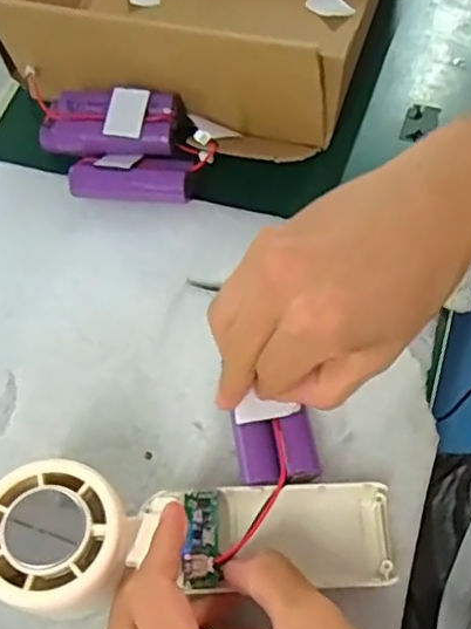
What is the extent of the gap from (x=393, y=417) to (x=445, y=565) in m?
0.20

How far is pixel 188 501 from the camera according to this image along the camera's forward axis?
28.2 centimetres

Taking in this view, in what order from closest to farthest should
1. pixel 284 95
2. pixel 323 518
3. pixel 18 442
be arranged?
pixel 323 518, pixel 18 442, pixel 284 95

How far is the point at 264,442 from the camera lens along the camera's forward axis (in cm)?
29.6

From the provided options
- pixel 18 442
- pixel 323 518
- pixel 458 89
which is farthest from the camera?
pixel 458 89

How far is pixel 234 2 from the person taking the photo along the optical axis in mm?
487

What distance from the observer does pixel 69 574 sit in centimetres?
24.8

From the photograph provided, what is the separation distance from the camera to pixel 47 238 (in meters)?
0.39

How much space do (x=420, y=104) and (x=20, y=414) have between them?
0.950 feet

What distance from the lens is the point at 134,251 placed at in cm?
37.1

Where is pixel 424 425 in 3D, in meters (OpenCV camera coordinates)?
(0.090, 0.053, 0.308)

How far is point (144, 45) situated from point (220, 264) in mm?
123

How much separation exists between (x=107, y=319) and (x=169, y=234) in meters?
0.06

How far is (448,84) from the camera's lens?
1.368 ft

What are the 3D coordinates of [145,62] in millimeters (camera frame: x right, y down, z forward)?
(-48, -137, 378)

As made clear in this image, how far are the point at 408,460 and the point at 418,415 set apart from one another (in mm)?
23

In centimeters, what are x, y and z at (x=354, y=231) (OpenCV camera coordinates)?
(4.5, -3.0, 24.8)

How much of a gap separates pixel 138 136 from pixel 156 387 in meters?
0.14

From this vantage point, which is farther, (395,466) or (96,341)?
(96,341)

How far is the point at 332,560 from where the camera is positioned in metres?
0.28

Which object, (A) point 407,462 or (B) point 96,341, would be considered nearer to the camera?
(A) point 407,462

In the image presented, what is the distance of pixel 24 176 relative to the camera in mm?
408

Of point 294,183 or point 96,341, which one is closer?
point 96,341
